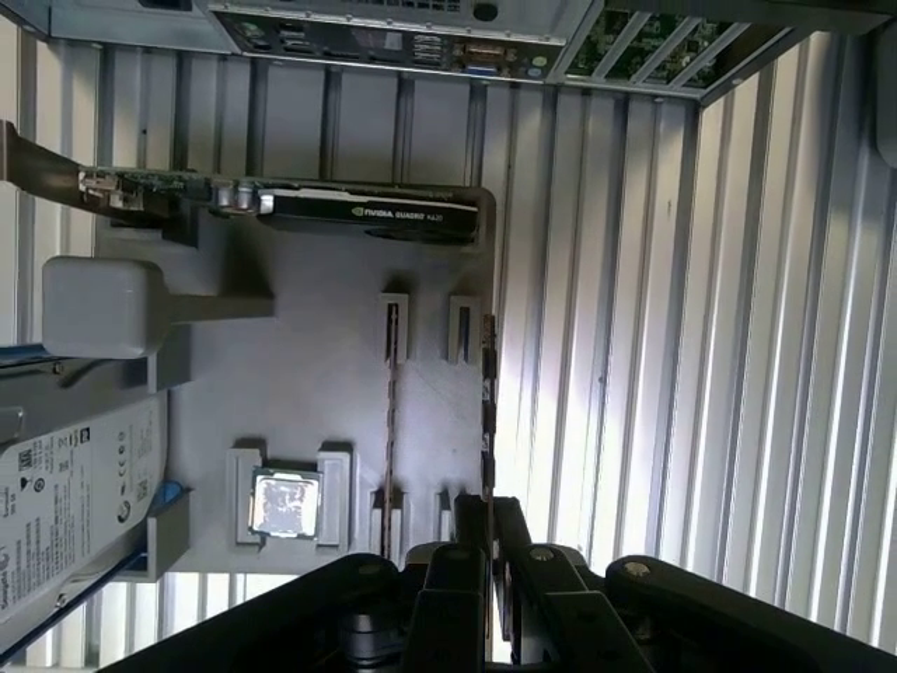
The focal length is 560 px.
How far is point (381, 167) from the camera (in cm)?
29.5
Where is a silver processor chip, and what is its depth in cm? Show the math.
Position in the image: (285, 505)
Opposite edges: (282, 537), (288, 470)
Span in the image = √((288 − 282)² + (537 − 470)²) = 67 px
Physical span ≈ 3.6 cm
Depth = focal length × physical span / span in the image = 560 × 3.6 / 67 = 30.1 cm
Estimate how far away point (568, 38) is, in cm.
24.0
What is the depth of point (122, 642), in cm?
31.2
